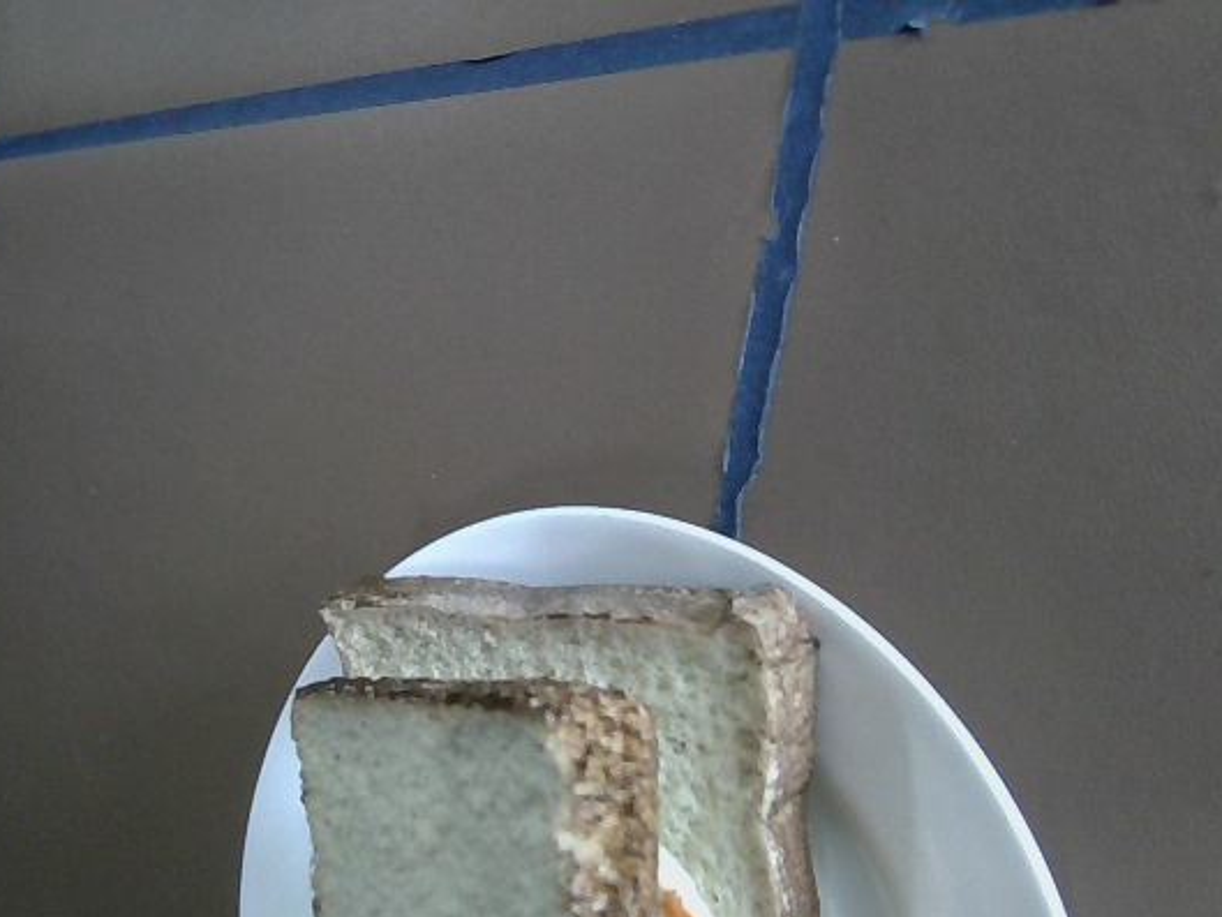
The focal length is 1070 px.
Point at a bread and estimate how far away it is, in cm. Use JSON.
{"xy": [479, 814], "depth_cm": 15.3}
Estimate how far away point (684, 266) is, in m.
0.249
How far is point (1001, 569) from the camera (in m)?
0.202
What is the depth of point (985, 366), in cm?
20.7
